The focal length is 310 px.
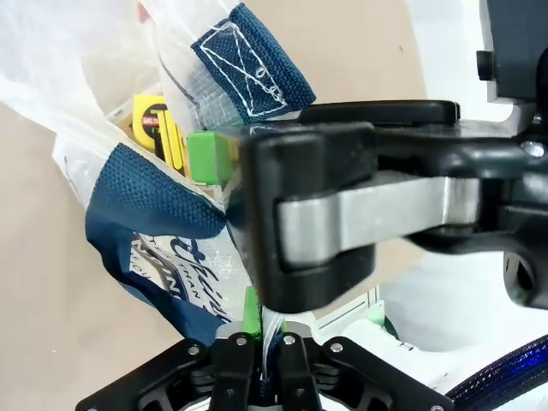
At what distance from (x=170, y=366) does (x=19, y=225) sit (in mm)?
317

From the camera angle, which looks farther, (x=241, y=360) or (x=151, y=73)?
(x=151, y=73)

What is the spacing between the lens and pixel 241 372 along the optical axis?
0.09 m

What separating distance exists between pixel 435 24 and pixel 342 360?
812mm

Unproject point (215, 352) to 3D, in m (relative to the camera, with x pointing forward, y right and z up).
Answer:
(0.100, -0.021, -0.050)

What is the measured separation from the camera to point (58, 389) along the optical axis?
1.001ft

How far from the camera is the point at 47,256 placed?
0.959 ft

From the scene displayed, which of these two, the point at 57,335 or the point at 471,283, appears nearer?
the point at 57,335

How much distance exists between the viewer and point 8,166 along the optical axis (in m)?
0.25

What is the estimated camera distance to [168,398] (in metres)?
0.08

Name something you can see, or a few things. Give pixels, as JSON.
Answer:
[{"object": "screwdriver", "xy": [157, 128]}]

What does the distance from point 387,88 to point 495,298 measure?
74.0 centimetres

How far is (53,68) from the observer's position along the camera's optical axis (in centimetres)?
26.1

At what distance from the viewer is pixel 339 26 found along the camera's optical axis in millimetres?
442

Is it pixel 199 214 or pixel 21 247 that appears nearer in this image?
pixel 199 214

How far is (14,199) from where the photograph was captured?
263 mm

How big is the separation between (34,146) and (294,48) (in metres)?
0.37

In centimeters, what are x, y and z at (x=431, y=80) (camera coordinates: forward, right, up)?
(66.4, 39.8, 32.7)
